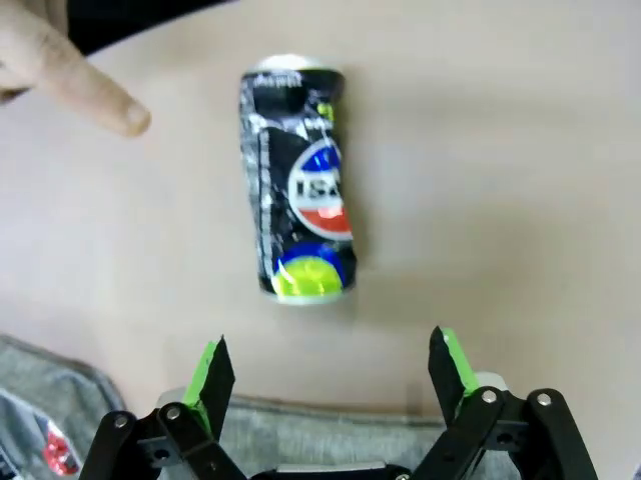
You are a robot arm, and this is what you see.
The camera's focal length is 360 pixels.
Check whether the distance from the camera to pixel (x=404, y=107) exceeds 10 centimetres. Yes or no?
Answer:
Yes.
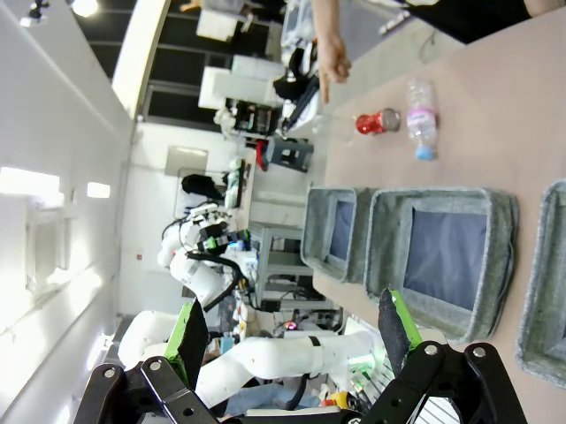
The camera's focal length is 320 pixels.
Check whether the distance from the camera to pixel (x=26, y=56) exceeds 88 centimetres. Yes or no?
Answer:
Yes.
